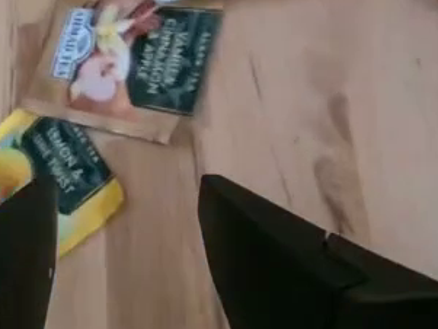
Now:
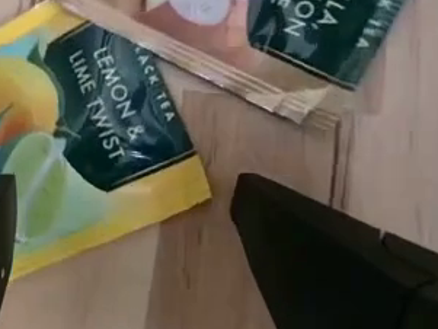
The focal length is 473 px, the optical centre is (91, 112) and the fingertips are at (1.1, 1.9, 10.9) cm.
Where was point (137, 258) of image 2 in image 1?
[95, 252]
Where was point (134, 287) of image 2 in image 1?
[99, 271]
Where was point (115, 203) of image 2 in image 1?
[74, 220]
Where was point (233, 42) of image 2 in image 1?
[122, 106]
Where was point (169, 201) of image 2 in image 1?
[106, 210]
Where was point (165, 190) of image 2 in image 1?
[103, 204]
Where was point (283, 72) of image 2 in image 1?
[152, 115]
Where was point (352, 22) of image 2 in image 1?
[183, 77]
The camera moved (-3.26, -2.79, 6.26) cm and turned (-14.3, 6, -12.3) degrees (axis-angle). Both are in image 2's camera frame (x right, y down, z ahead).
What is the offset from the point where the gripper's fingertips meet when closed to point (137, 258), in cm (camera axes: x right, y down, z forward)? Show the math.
Same point in image 1: (95, 252)
Lens distortion: small
Without the rotation = (95, 252) rotated by (14.3, -6, 12.3) degrees = (30, 124)
Shift in y = 124 - 258 = -134 px
Pixels from centre = 124 - 112 = 12 px
Depth = (focal length * move down - pixels from centre * move ahead) / shift = (473 * (-2.79) - 12 * 6.26) / (-134) = (-1319.67 - 75.12) / (-134) = -1394.79 / (-134) = 10.4 cm
Right of the camera = (x - centre x) * depth / focal length = (137 - 91) * 10.4 / 473 = 1.0 cm
Down from the camera = (y - centre y) * depth / focal length = (258 - 112) * 10.4 / 473 = 3.2 cm
Offset = (right, down, depth) - fingertips = (1.0, 3.2, 10.4) - (1.1, 1.9, 10.9) = (-0.1, 1.3, -0.5) cm
Would the fingertips close on that exact spot? maybe
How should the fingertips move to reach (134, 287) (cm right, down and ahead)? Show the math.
Same point in image 1: (99, 271)
Lens distortion: small
Without the rotation = (99, 271) rotated by (14.3, -6, 12.3) degrees = (30, 142)
Shift in y = 142 - 287 = -145 px
Pixels from centre = 142 - 112 = 30 px
Depth = (focal length * move down - pixels from centre * move ahead) / shift = (473 * (-2.79) - 30 * 6.26) / (-145) = (-1319.67 - 187.8) / (-145) = -1507.47 / (-145) = 10.4 cm
Right of the camera = (x - centre x) * depth / focal length = (134 - 91) * 10.4 / 473 = 0.9 cm
Down from the camera = (y - centre y) * depth / focal length = (287 - 112) * 10.4 / 473 = 3.8 cm
Offset = (right, down, depth) - fingertips = (0.9, 3.8, 10.4) - (1.1, 1.9, 10.9) = (-0.2, 1.9, -0.5) cm
Would the fingertips close on that exact spot? maybe
